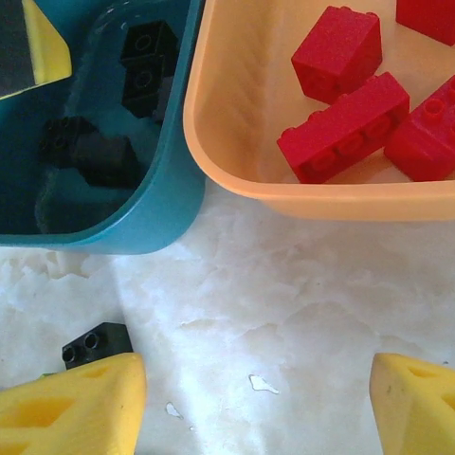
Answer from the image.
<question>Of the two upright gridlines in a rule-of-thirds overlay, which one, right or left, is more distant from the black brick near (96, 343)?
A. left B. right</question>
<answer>B</answer>
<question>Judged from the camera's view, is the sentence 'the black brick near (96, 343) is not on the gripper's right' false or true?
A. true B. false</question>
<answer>A</answer>
